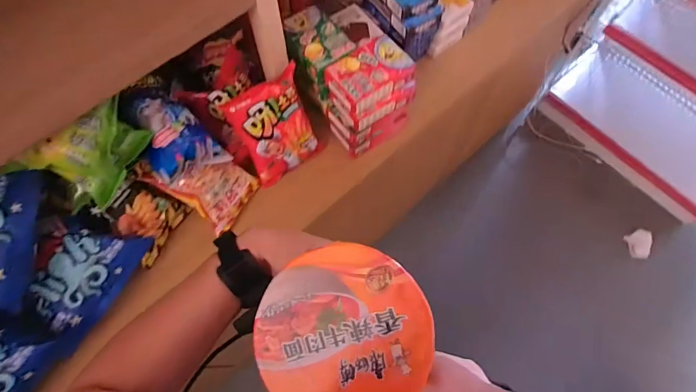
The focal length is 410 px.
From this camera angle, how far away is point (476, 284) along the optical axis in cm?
148.3

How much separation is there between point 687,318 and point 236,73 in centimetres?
168.2

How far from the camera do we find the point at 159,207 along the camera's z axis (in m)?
0.732

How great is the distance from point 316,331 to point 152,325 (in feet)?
0.525

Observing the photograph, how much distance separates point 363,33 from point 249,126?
31.7 cm

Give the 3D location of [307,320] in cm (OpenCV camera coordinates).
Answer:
(-3.1, 9.5, 31.1)

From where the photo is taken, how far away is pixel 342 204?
0.828 metres

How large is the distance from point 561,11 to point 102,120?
105.1cm

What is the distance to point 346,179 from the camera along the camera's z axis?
810mm

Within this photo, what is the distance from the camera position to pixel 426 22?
2.563 feet

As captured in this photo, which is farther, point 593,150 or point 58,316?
point 593,150

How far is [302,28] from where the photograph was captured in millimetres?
757

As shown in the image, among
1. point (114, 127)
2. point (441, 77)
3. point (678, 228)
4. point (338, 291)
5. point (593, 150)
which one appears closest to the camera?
point (338, 291)

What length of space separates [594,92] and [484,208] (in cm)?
64.0

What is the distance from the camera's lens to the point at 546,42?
1.147 meters

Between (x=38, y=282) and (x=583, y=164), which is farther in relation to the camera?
(x=583, y=164)

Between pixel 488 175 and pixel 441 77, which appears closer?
pixel 441 77

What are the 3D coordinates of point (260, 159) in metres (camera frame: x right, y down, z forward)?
(-0.160, -0.067, 0.744)

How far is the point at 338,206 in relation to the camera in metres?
0.823

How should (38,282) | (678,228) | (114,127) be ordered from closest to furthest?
(114,127), (38,282), (678,228)

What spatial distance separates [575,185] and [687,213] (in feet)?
1.205

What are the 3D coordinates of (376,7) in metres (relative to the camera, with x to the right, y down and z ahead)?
(0.058, -0.376, 0.810)

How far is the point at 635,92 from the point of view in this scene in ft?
5.164
